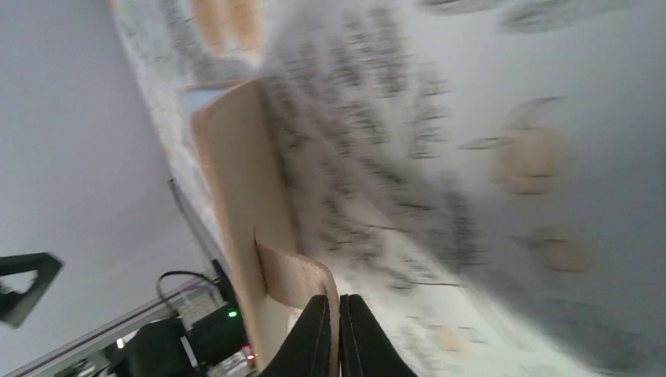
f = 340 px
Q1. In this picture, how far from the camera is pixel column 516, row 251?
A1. About 7.1 cm

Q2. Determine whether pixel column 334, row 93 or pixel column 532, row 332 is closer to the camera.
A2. Pixel column 532, row 332

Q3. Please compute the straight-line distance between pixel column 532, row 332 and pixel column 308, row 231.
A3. About 10.5 cm

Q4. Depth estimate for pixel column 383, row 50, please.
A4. About 7.9 cm

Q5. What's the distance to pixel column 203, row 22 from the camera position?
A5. About 16.9 cm

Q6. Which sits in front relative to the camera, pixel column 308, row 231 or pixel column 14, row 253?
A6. Pixel column 308, row 231

